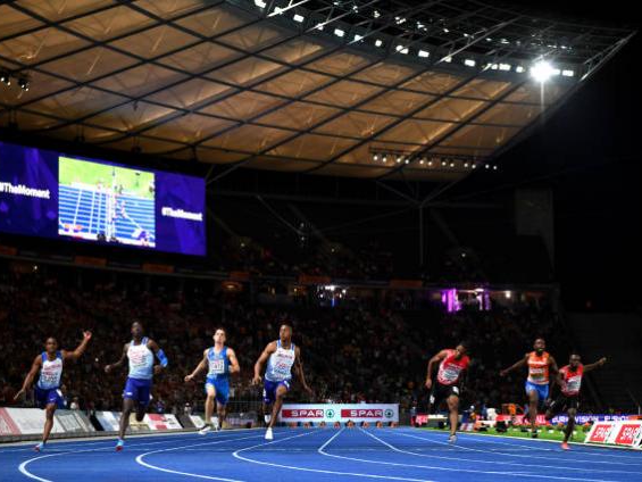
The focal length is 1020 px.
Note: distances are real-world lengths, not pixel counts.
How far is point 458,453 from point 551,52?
111 ft

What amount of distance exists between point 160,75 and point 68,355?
27078 millimetres

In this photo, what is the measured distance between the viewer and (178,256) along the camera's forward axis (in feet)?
172

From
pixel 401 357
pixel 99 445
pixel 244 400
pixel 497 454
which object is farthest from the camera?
pixel 401 357

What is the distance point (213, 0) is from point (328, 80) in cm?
1068

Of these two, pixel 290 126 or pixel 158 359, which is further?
pixel 290 126

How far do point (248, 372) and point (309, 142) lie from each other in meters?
13.8

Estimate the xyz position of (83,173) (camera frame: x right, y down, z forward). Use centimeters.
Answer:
(-1113, -317, 4780)

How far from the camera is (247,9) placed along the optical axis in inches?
1549

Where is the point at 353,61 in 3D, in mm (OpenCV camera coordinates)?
(1494, -8116, 46325)

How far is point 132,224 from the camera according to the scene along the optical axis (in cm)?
4947

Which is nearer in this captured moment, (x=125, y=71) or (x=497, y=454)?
(x=497, y=454)

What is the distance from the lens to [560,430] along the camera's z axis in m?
31.7

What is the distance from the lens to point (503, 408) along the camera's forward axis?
47156 mm

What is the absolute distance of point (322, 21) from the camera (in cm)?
4181

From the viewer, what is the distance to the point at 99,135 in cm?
5223

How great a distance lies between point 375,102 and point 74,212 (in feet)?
52.2

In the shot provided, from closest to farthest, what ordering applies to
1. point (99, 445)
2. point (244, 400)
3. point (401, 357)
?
point (99, 445), point (244, 400), point (401, 357)

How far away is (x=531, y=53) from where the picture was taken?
48793 mm

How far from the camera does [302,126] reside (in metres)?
53.8

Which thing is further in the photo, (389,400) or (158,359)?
(389,400)

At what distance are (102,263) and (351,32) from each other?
694 inches

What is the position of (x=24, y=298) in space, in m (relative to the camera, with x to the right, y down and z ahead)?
(-13.40, 2.59, 46.03)
